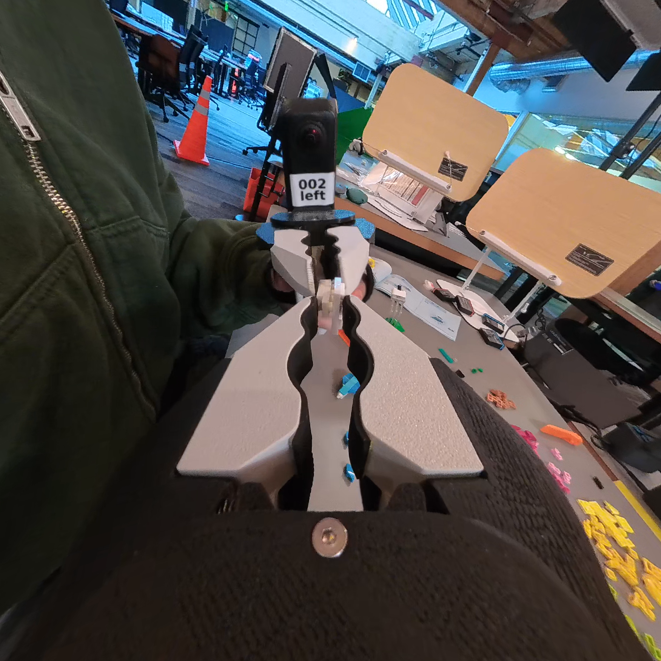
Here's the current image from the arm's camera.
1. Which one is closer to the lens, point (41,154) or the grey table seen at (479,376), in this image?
point (41,154)
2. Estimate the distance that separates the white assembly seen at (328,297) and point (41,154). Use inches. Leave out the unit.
6.6
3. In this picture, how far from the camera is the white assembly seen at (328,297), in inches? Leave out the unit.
5.7
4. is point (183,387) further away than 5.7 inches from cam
Yes
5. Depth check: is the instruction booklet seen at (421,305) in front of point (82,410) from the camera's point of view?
No
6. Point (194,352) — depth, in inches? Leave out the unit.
13.6
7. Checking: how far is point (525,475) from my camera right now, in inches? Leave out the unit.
2.5
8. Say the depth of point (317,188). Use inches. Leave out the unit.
10.6
